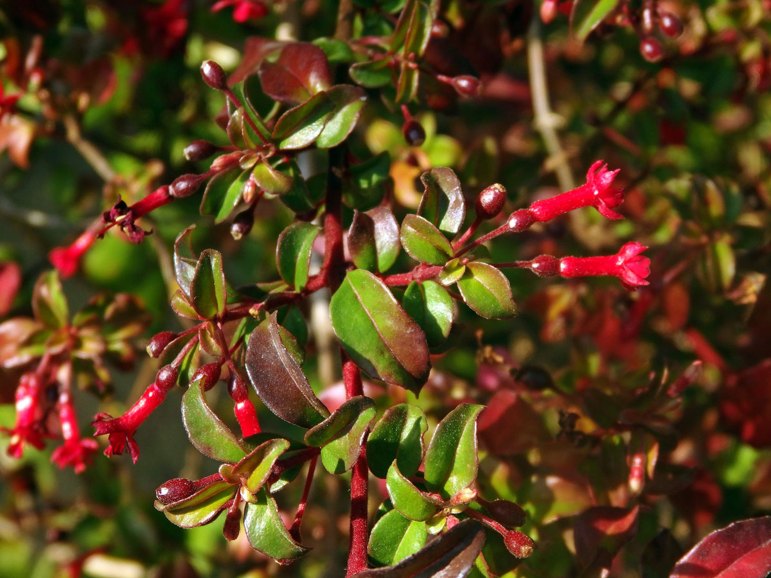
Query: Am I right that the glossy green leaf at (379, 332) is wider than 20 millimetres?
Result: No
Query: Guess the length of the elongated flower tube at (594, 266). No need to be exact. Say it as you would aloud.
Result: Twenty-one millimetres
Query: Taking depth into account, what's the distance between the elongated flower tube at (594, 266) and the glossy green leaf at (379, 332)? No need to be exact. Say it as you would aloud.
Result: Thirty-two millimetres
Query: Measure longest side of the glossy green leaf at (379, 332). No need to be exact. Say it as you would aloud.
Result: Seventeen millimetres
